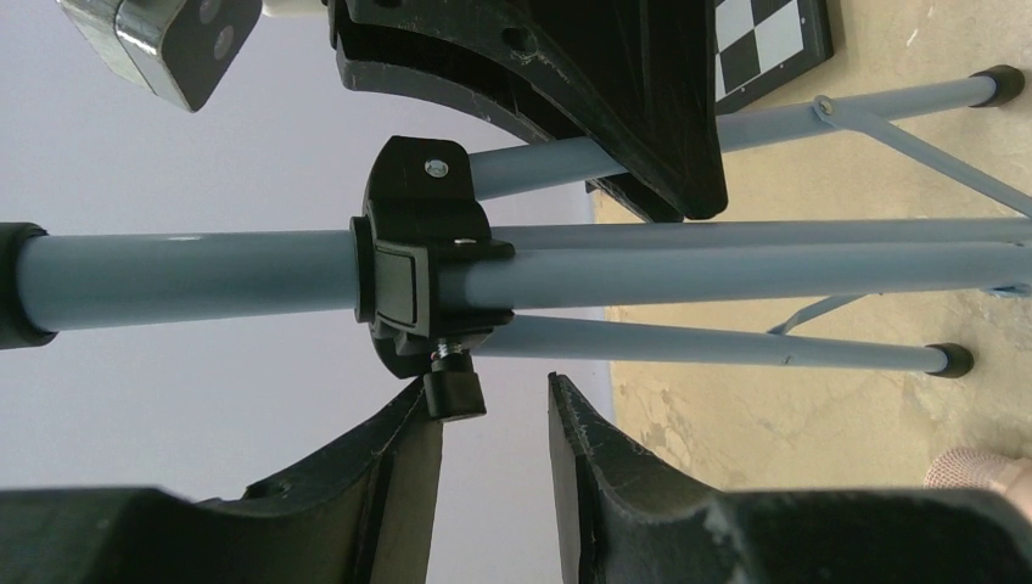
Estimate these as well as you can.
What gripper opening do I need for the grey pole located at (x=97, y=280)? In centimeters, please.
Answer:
About 1.8 cm
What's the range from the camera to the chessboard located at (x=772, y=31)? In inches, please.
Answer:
About 14.5 in
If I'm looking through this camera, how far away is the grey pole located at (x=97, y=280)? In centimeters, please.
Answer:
About 10.0 cm
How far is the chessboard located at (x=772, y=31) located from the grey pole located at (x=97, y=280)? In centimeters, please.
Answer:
About 41.6 cm
